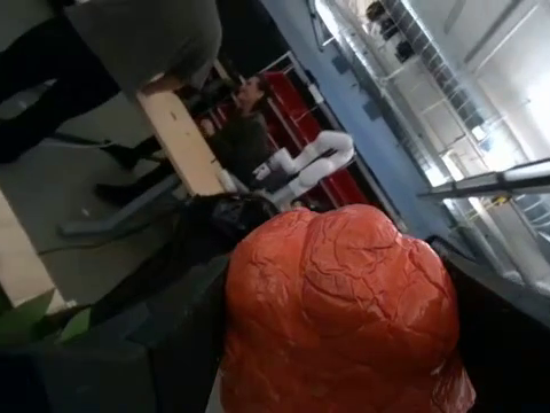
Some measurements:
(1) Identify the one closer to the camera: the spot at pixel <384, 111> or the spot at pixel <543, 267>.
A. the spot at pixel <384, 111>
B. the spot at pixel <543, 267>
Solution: B
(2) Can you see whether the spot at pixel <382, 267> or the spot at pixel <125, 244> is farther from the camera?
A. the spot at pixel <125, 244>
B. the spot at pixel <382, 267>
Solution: A
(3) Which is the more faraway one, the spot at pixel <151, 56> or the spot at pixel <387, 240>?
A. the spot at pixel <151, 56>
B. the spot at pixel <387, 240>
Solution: A
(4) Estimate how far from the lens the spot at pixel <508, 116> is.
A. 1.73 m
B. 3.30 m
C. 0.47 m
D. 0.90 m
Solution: B
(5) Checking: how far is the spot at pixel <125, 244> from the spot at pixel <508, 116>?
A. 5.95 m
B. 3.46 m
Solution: B
